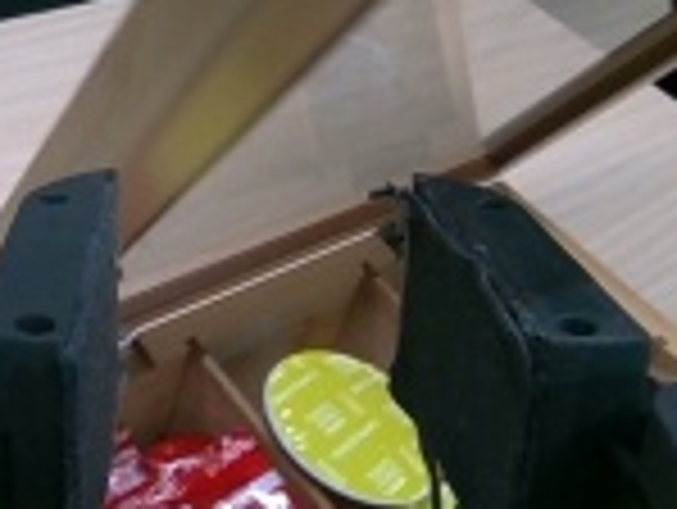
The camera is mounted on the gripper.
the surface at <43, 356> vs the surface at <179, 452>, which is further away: The surface at <179, 452>.
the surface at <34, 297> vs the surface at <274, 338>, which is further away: The surface at <274, 338>.
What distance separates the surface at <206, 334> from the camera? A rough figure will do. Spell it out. Twenty-nine centimetres.
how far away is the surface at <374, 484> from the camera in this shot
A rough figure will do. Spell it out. Twenty-six centimetres.
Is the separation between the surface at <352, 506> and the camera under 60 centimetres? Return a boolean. True
